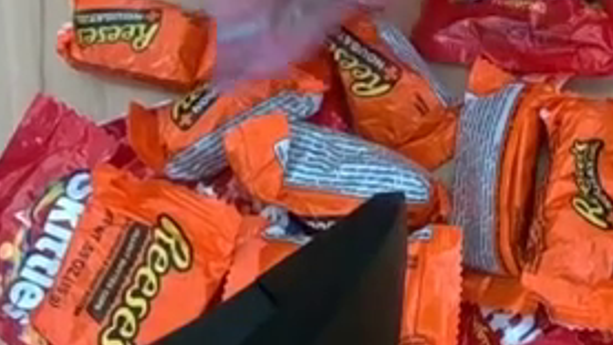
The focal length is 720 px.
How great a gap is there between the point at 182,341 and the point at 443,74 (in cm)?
19.9

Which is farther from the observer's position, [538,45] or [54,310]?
[54,310]

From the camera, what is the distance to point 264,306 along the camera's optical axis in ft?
0.234

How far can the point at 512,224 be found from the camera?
0.212 metres

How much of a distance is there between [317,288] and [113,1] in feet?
0.733

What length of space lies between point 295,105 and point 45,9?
12.8cm

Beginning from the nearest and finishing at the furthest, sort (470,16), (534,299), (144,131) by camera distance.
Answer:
(534,299) < (470,16) < (144,131)

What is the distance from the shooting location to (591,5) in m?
0.218

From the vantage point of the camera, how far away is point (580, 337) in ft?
0.666

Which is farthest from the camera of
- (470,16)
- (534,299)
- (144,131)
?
(144,131)

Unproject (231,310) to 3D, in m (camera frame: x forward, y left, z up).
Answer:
(0.071, 0.006, -0.013)

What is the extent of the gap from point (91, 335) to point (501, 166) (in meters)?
0.140

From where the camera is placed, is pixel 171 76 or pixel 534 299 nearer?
pixel 534 299

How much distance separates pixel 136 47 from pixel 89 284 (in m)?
0.082

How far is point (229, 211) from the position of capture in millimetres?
238

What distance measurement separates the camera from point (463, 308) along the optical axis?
0.740ft

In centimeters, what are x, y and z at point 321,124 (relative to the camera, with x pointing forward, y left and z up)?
(24.6, -0.6, 1.6)

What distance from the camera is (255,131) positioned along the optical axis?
233 millimetres

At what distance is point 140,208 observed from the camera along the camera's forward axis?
0.815 feet

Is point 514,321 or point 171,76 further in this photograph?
point 171,76

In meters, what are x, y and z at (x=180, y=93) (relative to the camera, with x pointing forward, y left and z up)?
(0.283, 0.046, 0.030)

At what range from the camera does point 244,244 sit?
241 millimetres
